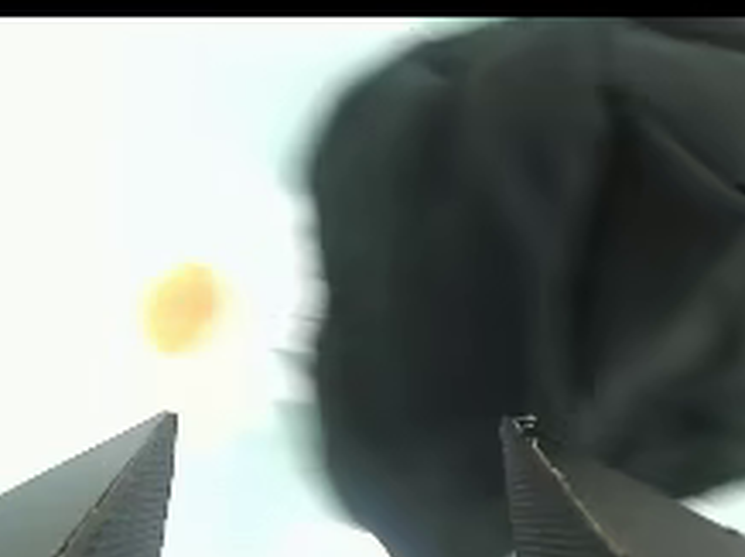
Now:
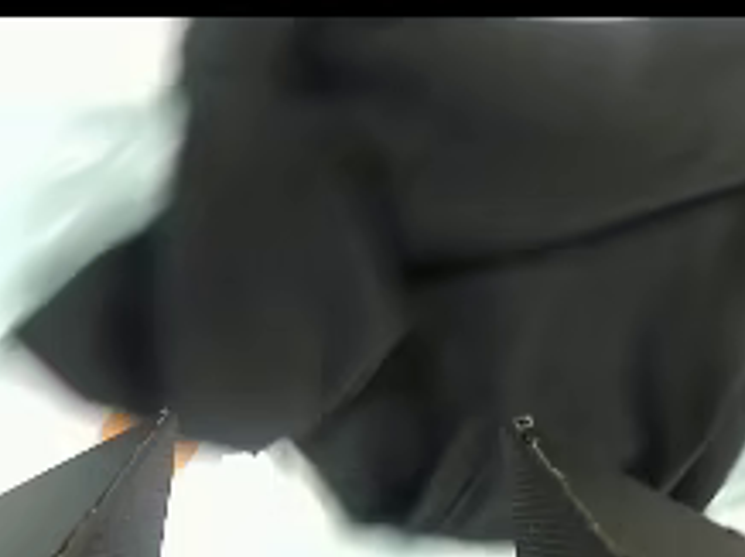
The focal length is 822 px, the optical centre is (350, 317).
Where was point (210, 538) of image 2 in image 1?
[222, 404]
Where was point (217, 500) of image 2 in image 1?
[231, 364]
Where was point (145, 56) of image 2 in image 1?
out of view
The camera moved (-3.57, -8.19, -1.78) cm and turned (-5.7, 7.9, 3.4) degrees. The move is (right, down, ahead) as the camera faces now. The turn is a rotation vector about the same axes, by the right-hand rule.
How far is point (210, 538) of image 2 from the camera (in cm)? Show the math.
Match in image 1: (222, 404)
Lens distortion: small
Corrected for the turn = (222, 404) rotated by (5.7, -7.9, -3.4) degrees = (107, 334)
Disparity in y = 334 - 538 = -204 px
Pixels from centre = 334 - 317 = 17 px
Depth = (focal length * move down - pixels from centre * move ahead) / disparity = (822 * (-8.19) - 17 * (-1.78)) / (-204) = (-6732.18 - (-30.26)) / (-204) = -6701.92 / (-204) = 32.9 cm
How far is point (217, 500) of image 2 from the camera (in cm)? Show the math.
Match in image 1: (231, 364)
Lens distortion: small
Corrected for the turn = (231, 364) rotated by (5.7, -7.9, -3.4) degrees = (113, 293)
Disparity in y = 293 - 500 = -207 px
Pixels from centre = 293 - 317 = -24 px
Depth = (focal length * move down - pixels from centre * move ahead) / disparity = (822 * (-8.19) - (-24) * (-1.78)) / (-207) = (-6732.18 - 42.72) / (-207) = -6774.9 / (-207) = 32.7 cm
